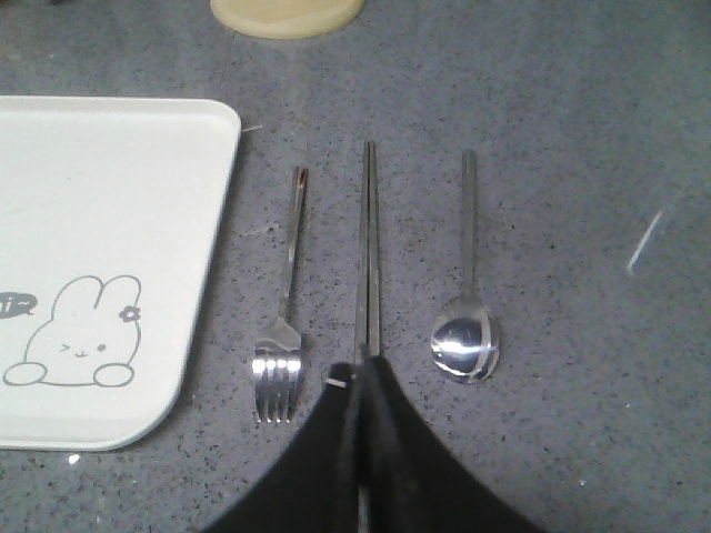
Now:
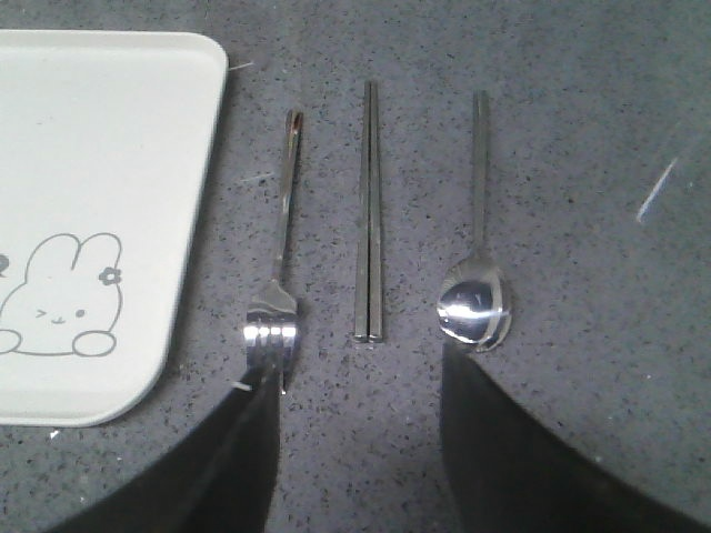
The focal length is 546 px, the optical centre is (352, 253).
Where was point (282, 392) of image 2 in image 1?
[287, 420]
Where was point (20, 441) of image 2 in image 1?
[42, 465]
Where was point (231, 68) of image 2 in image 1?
[244, 130]
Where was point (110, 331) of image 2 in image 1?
[129, 364]
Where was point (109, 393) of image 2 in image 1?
[126, 420]
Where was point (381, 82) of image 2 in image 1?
[379, 142]
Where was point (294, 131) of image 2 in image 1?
[300, 185]
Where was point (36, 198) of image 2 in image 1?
[64, 244]
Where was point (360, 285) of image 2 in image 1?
[360, 322]
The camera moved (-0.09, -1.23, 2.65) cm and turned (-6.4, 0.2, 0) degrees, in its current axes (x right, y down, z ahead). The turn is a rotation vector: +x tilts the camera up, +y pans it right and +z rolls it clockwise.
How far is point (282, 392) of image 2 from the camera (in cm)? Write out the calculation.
In image 1: (287, 420)
Lens distortion: small
With the camera's turn undone = (287, 420) rotated by (6.4, -0.2, 0) degrees = (287, 355)
Parallax in y = 355 - 392 = -37 px
Pixels from centre = 355 - 253 = 102 px
Depth = (focal length · move down - pixels from centre · move ahead) / parallax = (546 · (-1.23) - 102 · 2.65) / (-37) = (-671.58 - 270.3) / (-37) = -941.88 / (-37) = 25.5 cm
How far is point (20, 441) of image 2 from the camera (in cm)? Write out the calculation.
In image 1: (42, 465)
Lens distortion: small
With the camera's turn undone = (42, 465) rotated by (6.4, -0.2, 0) degrees = (51, 398)
Parallax in y = 398 - 441 = -43 px
Pixels from centre = 398 - 253 = 145 px
Depth = (focal length · move down - pixels from centre · move ahead) / parallax = (546 · (-1.23) - 145 · 2.65) / (-43) = (-671.58 - 384.25) / (-43) = -1055.83 / (-43) = 24.6 cm
